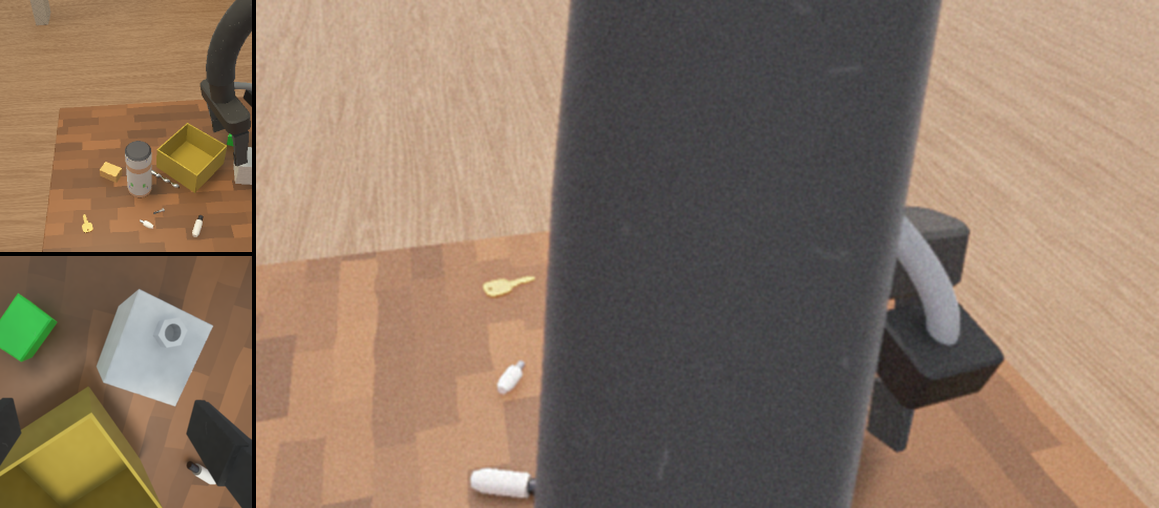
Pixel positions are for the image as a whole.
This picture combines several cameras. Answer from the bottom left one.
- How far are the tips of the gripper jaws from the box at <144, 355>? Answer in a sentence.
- Distance is 46mm.
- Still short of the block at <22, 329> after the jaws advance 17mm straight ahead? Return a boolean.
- True
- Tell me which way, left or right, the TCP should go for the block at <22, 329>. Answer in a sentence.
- For the block at <22, 329>, it's left.
